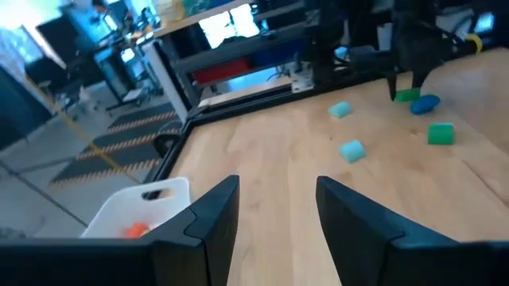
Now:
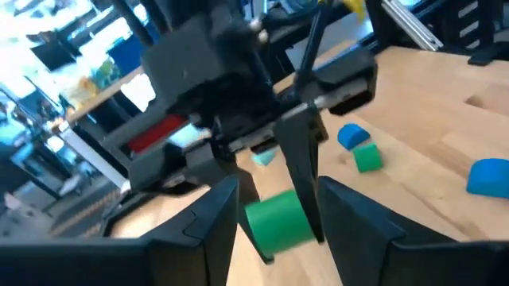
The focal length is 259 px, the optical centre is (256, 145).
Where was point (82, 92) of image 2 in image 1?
[172, 12]
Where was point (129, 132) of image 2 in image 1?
[199, 62]
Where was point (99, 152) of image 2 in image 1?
[168, 72]
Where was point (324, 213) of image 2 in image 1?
on the gripper
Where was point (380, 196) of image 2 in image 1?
[441, 165]
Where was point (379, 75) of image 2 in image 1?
[478, 72]
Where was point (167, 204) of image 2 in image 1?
[242, 125]
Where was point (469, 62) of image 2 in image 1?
out of view
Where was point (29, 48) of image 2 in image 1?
out of view
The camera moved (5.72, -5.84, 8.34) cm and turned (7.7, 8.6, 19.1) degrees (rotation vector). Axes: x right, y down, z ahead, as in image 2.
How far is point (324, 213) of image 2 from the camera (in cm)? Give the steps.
Match in image 1: it moves with the camera, so can't triangulate
Estimated depth: about 9.9 cm
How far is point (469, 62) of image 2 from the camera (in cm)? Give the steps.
Match in image 1: out of view, so can't triangulate
Estimated depth: about 37.7 cm
